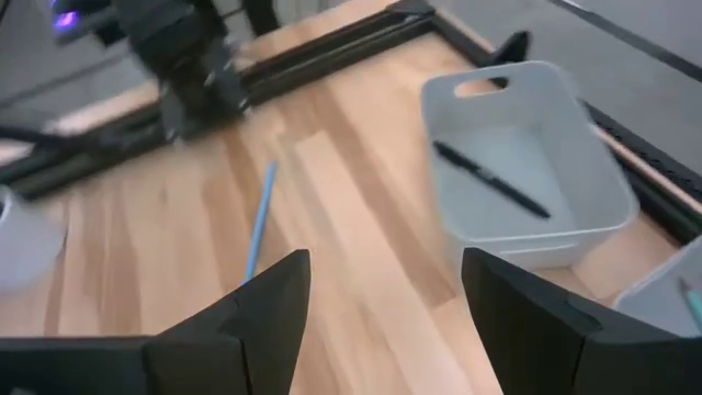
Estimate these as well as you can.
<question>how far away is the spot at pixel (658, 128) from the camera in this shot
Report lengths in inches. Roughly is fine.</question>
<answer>About 54in.</answer>
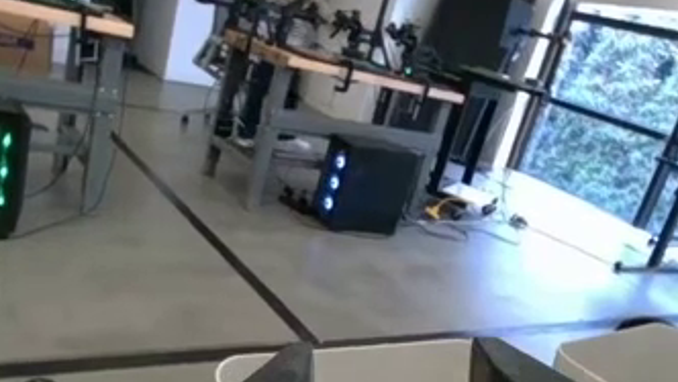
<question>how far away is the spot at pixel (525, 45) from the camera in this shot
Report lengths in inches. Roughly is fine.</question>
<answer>About 148in.</answer>
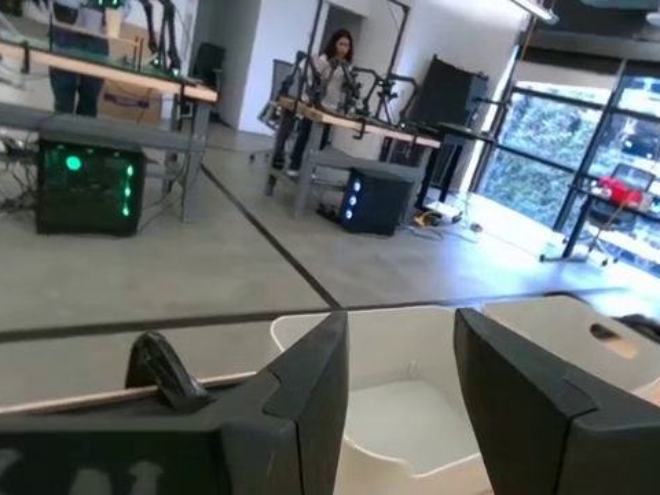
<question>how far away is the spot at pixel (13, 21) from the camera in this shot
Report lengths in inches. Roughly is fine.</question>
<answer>About 94in.</answer>
